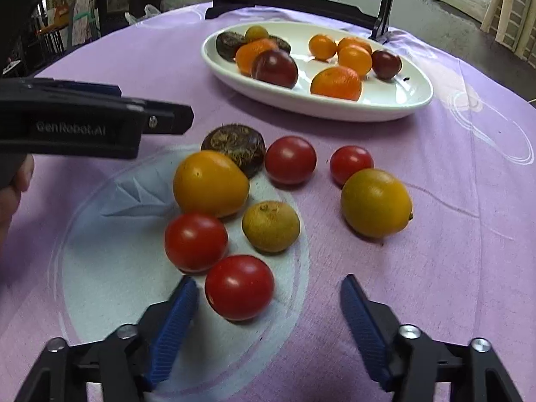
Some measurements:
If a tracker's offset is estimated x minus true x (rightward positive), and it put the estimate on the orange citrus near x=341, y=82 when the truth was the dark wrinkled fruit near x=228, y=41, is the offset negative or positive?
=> Positive
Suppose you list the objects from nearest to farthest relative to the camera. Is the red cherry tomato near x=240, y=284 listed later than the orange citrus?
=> No
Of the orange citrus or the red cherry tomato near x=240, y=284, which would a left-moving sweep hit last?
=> The red cherry tomato
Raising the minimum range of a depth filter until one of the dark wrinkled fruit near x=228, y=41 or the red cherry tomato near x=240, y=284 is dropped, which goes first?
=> The red cherry tomato
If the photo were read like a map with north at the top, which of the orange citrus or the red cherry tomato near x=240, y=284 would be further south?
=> The red cherry tomato
